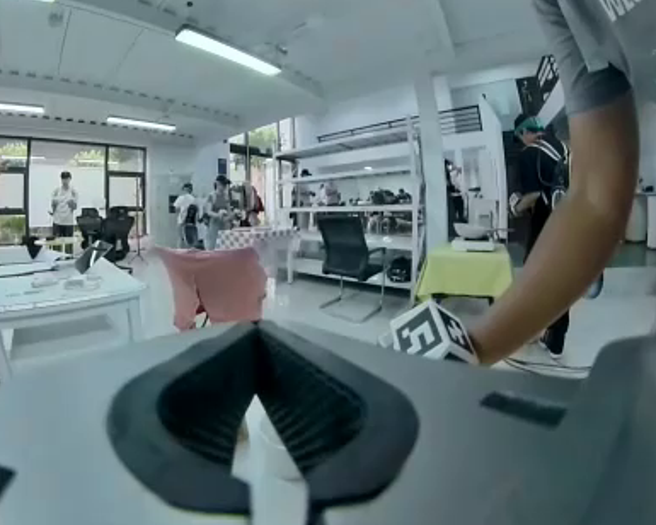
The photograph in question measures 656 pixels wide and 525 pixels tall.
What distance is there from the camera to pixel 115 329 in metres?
0.85

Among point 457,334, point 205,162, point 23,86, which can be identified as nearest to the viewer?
point 457,334

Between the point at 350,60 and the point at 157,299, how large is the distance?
3688 millimetres

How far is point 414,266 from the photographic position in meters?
2.74

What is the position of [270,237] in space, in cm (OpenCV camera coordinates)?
(-67.5, -28.1, 300.1)

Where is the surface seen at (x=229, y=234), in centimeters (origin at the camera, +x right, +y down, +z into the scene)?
(-113.2, -30.1, 282.7)

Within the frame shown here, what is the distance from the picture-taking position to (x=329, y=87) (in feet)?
10.69

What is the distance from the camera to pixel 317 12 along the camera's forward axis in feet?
5.49

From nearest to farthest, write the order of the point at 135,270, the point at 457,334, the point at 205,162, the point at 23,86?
the point at 457,334, the point at 23,86, the point at 135,270, the point at 205,162

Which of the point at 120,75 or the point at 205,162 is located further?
the point at 205,162

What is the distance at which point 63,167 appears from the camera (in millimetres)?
2915

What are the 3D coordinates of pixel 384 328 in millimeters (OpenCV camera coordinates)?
(477, 554, 2283)

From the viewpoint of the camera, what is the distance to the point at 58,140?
266.8cm

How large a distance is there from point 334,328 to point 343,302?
0.55m

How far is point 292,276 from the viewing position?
11.588ft

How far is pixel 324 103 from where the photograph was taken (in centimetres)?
344.2

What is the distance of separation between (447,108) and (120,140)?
9061 millimetres

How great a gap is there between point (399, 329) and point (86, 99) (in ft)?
13.77

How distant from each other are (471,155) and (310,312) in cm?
717.3

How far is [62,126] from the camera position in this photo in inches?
100.23

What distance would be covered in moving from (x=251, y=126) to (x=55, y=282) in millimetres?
4074

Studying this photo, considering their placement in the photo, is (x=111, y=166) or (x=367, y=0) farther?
(x=111, y=166)

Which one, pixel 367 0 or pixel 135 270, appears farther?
pixel 135 270
